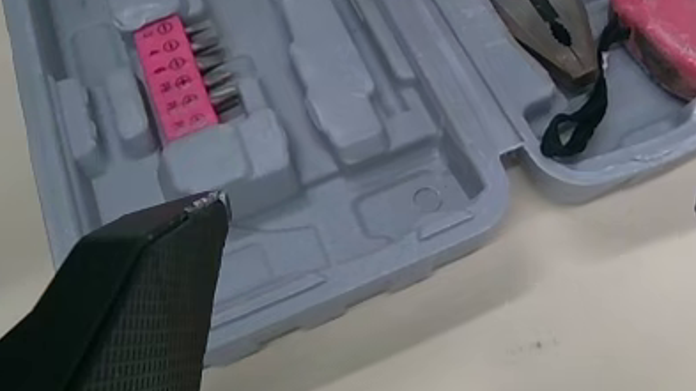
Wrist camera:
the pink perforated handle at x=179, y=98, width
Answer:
0.016 m.
